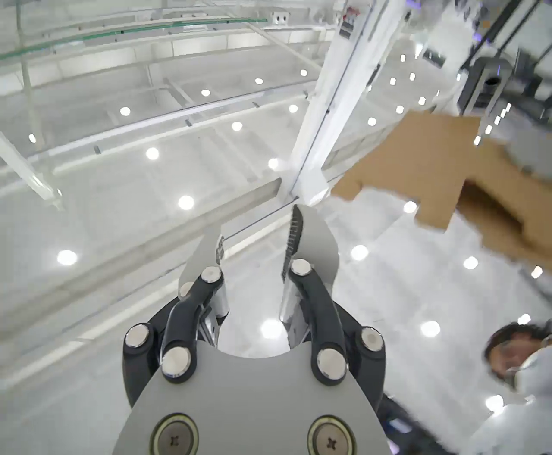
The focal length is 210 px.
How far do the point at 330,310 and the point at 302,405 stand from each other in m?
0.03

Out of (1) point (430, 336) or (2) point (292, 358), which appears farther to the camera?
(1) point (430, 336)

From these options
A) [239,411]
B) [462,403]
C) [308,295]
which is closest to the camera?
[239,411]

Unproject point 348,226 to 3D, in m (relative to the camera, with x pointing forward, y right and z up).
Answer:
(4.250, 1.774, -0.159)

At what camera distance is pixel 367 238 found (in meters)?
4.10

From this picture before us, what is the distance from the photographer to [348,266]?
3.87 meters

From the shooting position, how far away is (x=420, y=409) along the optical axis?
2.73 meters

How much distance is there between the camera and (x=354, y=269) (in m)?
3.82

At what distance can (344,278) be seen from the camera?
3751mm

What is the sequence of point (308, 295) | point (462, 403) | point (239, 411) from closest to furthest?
point (239, 411), point (308, 295), point (462, 403)

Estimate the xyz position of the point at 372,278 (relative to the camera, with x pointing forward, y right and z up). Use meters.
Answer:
(3.729, 2.035, -1.109)

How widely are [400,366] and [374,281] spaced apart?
1.36 m

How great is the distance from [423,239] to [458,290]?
3.532 feet

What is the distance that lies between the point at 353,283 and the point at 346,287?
15.1 centimetres

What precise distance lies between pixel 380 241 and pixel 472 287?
1.83 m

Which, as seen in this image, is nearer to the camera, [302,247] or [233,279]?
[302,247]

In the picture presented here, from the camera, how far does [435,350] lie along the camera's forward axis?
309.8 centimetres

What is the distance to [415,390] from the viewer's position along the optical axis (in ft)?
9.34

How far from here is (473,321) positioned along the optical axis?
10.510 feet

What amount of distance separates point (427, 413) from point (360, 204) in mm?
3681

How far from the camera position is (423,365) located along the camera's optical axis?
9.874 ft

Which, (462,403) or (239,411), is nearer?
(239,411)

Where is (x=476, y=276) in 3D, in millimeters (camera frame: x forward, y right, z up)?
(3527, 4049, -1088)
